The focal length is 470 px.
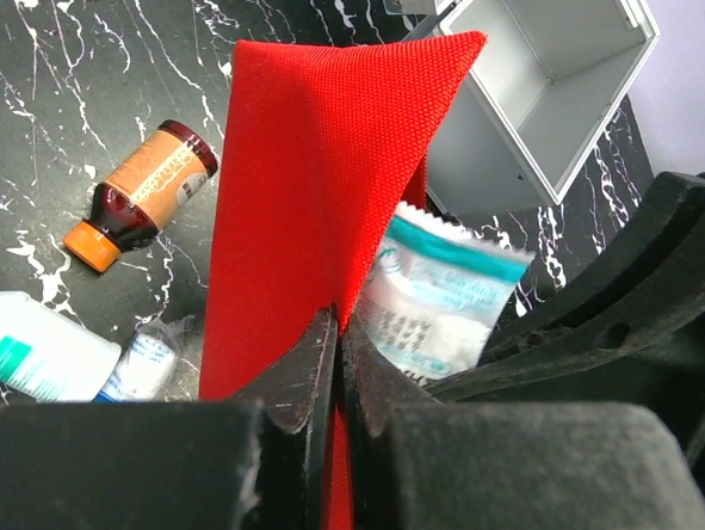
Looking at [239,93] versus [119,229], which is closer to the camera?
[239,93]

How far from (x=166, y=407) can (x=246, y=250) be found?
0.147 metres

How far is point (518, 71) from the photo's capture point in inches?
20.33

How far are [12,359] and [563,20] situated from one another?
1.827 ft

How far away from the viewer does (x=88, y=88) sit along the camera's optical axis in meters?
0.295

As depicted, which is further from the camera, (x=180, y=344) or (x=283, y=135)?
(x=180, y=344)

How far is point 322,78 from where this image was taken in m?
0.139

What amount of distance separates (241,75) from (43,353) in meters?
0.180

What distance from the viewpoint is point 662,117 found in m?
0.668

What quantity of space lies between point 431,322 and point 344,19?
1.151 ft

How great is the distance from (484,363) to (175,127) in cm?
23.5

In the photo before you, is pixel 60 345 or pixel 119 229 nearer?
pixel 60 345

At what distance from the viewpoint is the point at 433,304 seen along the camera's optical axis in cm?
13.8

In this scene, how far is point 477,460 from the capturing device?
1.23 inches

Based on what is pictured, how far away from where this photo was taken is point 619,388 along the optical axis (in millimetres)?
125

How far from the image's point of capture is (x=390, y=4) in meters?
0.309

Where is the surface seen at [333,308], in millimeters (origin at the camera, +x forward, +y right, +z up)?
(138, -6, -13)

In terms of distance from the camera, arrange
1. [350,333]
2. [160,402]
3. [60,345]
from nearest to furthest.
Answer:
[160,402] < [350,333] < [60,345]

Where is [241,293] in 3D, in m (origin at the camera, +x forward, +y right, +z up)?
(0.181, -0.043, -0.011)

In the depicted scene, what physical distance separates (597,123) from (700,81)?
353 mm

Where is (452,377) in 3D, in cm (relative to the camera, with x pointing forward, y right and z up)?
(14.4, 3.1, -3.4)

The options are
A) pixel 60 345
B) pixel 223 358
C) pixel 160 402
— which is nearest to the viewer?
pixel 160 402

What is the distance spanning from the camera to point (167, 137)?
0.920 feet
